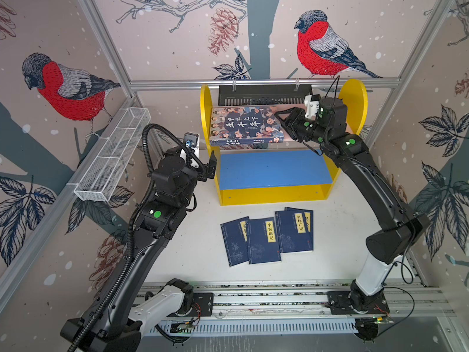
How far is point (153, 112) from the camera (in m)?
1.07
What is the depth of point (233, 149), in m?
1.26
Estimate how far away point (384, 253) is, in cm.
48.8
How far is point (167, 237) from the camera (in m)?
0.46
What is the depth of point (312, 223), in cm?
93.3
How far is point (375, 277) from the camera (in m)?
0.58
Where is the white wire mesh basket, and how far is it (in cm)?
(101, 179), 71.5 cm
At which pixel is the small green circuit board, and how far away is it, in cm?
(190, 327), 70.6 cm
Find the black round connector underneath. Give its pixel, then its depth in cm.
(370, 326), 72.6 cm
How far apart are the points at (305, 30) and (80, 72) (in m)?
0.82
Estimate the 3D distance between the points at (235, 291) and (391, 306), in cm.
55.1
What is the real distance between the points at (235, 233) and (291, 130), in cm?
51.6
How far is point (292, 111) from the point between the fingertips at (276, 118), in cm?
8.6
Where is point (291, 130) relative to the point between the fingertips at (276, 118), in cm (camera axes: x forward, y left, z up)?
-7.7, -3.5, -5.4
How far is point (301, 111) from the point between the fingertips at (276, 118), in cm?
11.3
